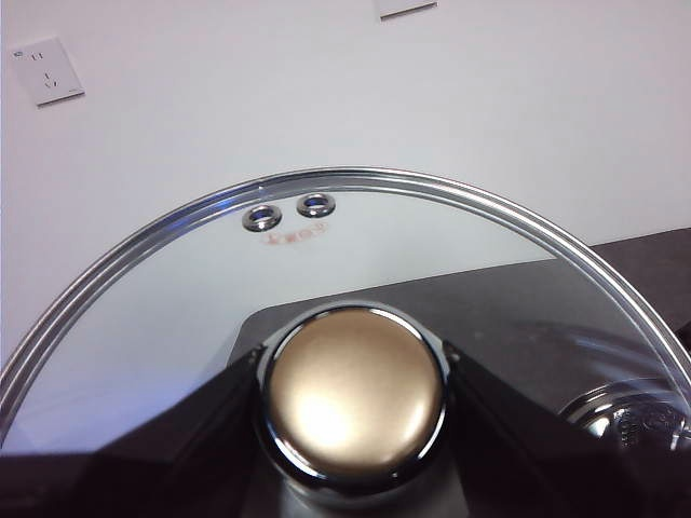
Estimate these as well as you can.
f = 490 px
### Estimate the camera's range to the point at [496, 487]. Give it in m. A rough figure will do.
The point at [496, 487] appears at a camera distance of 0.09 m.

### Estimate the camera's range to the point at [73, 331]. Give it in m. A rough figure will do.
The point at [73, 331] appears at a camera distance of 0.17 m.

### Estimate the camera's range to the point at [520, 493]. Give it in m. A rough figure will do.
The point at [520, 493] appears at a camera distance of 0.08 m.

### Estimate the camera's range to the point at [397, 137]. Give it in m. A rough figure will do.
The point at [397, 137] appears at a camera distance of 0.83 m.

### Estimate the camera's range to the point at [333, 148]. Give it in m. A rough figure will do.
The point at [333, 148] appears at a camera distance of 0.84 m.

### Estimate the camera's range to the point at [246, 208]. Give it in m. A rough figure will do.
The point at [246, 208] appears at a camera distance of 0.19 m.

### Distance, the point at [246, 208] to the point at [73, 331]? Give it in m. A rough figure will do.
In the real scene, the point at [246, 208] and the point at [73, 331] are separated by 0.07 m, point to point.

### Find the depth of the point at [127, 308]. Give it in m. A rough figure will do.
The point at [127, 308] appears at a camera distance of 0.17 m.

